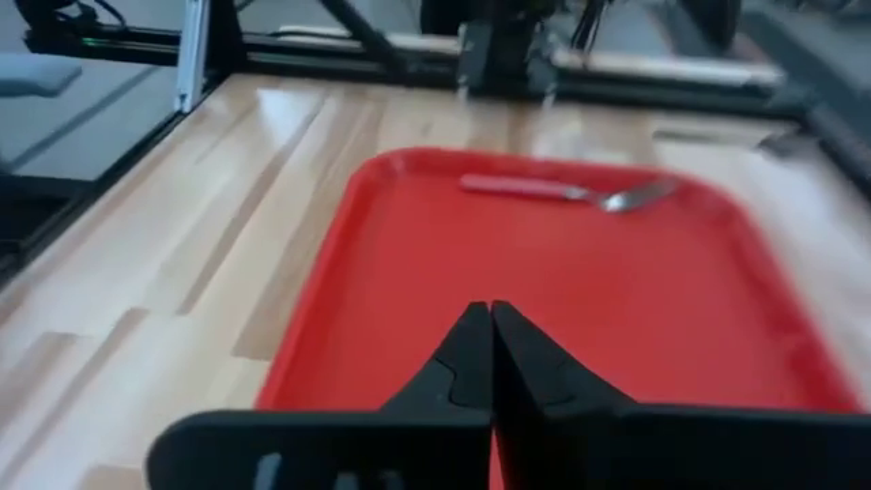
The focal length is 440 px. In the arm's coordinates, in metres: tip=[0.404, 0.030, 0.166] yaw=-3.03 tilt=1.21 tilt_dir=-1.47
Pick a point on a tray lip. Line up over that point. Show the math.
Tray lip: at (841, 381)
Spot straight below the gripper: below the image
Error right in the image ≈ 0.236 m
Error up in the image ≈ 0.077 m
Image right, in the arm's axes = (cos(yaw), sin(yaw)) = (cos(-3.03), sin(-3.03)) = (-0.994, -0.111)
Image up, in the arm's axes = (-sin(yaw), cos(yaw)) = (0.111, -0.994)
Move = error right × image right + error up × image up = 0.236 × (-0.994, -0.111) + 0.077 × (0.111, -0.994) = (-0.226, -0.103) m
Target = tip + move = (0.404, 0.030) + (-0.226, -0.103) = (0.178, -0.073) m
Distance to move = √((-0.226)² + (-0.103)²) = 0.248 m
Lined up already (within 0.02 m)? 0.248 ≥ 0.02, so no
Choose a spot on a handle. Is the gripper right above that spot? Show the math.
Handle: at (519, 185)
Spot straight below the gripper: below the image
Error right in the image ≈ 0.069 m
Error up in the image ≈ 0.284 m
Image right, in the arm's axes = (cos(yaw), sin(yaw)) = (cos(-3.03), sin(-3.03)) = (-0.994, -0.111)
Image up, in the arm's axes = (-sin(yaw), cos(yaw)) = (0.111, -0.994)
Move = error right × image right + error up × image up = 0.069 × (-0.994, -0.111) + 0.284 × (0.111, -0.994) = (-0.037, -0.290) m
Target = tip + move = (0.404, 0.030) + (-0.037, -0.290) = (0.367, -0.260) m
Distance to move = √((-0.037)² + (-0.290)²) = 0.292 m
Lined up (within 0.02 m)? 0.292 ≥ 0.02, so no
